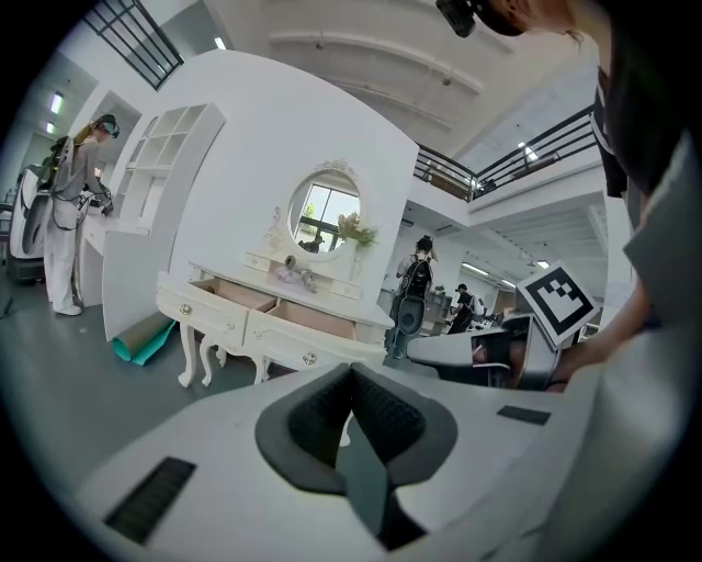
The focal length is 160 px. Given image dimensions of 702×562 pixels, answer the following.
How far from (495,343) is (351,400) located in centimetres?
13.1

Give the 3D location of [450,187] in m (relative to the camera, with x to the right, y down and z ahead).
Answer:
(2.115, -1.875, 2.892)

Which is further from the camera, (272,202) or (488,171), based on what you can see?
(488,171)

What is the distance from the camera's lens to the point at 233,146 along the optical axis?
948mm

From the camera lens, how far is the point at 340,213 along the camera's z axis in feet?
3.386

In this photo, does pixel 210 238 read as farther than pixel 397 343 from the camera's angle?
No

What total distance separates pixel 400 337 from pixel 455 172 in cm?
356.5

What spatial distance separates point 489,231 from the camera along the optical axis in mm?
2829

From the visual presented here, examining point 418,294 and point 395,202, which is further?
point 418,294

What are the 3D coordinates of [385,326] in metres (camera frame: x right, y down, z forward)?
(0.149, 0.203, 0.647)

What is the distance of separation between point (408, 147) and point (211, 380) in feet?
7.066

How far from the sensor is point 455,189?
290.9 cm

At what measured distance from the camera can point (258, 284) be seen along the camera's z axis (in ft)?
2.007

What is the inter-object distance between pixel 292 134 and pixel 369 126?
0.579 m

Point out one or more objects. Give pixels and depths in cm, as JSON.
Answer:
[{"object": "drawers", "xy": [263, 318], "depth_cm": 41.7}]

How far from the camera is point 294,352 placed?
409 mm

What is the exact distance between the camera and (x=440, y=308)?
3977 millimetres

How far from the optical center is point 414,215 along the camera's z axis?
10.900 feet
